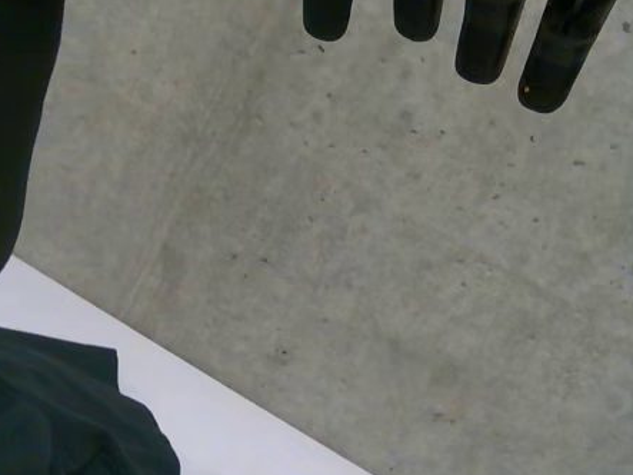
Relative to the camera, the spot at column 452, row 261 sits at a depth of 66.2 centimeters.
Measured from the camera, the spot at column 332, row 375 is 69.8 centimeters away.
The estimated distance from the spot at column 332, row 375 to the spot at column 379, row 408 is 7.0 centimeters.
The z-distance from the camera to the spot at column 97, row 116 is 71.6 centimeters.
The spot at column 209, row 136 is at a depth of 69.5 centimeters.
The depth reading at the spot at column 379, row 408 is 69.3 centimeters.
